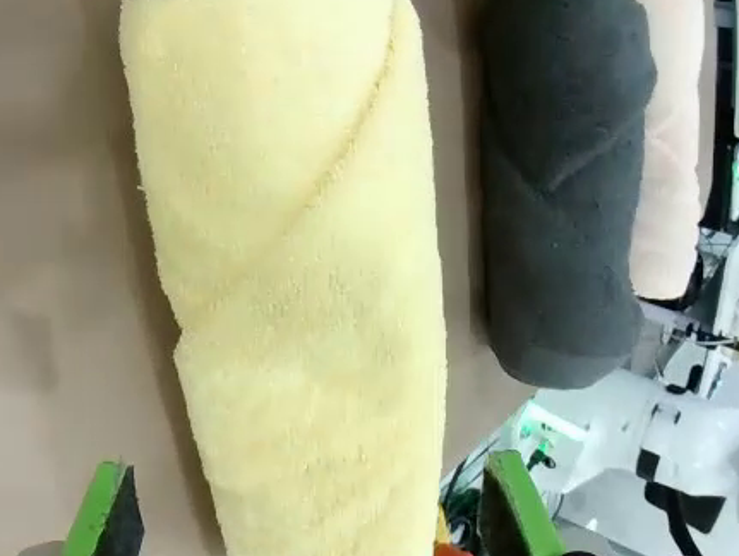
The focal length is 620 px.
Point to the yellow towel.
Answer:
(294,273)

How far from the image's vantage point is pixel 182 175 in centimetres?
13.8

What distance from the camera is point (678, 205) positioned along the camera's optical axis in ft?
1.220

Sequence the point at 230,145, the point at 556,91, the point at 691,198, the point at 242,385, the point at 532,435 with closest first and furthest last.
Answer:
the point at 230,145 < the point at 242,385 < the point at 556,91 < the point at 691,198 < the point at 532,435

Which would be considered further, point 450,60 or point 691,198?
point 691,198

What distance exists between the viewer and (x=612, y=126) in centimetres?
24.5

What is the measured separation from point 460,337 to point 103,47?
226 millimetres

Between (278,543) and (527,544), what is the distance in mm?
97

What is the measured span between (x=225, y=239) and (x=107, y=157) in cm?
5.3

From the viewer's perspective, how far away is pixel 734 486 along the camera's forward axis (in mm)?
561

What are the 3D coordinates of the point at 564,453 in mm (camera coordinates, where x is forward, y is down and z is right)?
(707, 208, 239)

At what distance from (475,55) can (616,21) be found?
0.071 m

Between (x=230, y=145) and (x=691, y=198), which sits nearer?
(x=230, y=145)

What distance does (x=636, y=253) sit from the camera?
15.42 inches

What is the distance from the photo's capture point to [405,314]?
0.529 feet

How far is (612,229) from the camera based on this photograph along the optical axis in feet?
0.886

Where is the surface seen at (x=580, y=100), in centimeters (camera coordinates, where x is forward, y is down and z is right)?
(24.2, -7.3, 8.9)

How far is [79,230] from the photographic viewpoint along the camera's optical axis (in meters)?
0.161
